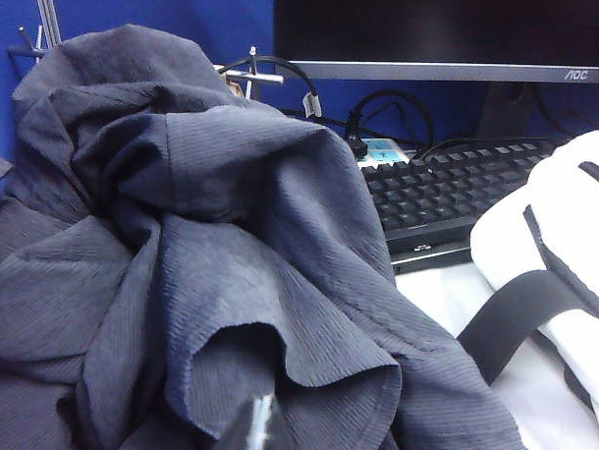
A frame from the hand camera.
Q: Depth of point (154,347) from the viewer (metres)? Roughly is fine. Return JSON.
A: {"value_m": 0.19}
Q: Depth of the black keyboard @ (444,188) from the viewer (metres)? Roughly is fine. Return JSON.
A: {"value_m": 0.42}
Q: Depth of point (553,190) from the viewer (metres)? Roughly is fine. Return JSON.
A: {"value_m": 0.29}
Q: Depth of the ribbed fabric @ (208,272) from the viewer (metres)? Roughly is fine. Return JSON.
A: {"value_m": 0.18}
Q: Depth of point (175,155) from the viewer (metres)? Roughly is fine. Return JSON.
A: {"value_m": 0.20}
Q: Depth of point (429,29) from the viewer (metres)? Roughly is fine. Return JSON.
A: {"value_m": 0.42}
